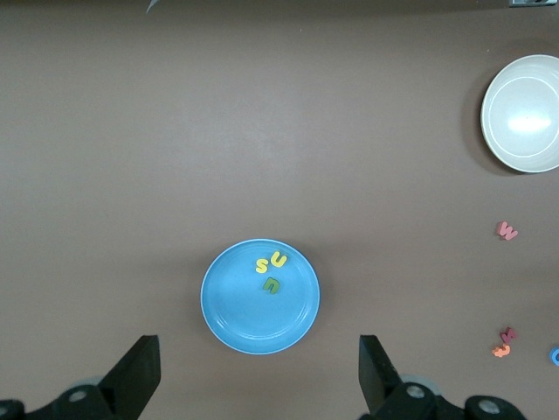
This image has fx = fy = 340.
[request] Estimate how far from the lens pixel (348, 31) is. Say it as you would aloud.
[reply] Twenty-two inches
[request] Depth of the blue plate near (240, 315) from the viewer? Say it as you would aloud.
[reply] Twenty-three inches
[request] camera to pixel (115, 123) distance pls
Say it as you would aloud.
[reply] Twenty-one inches
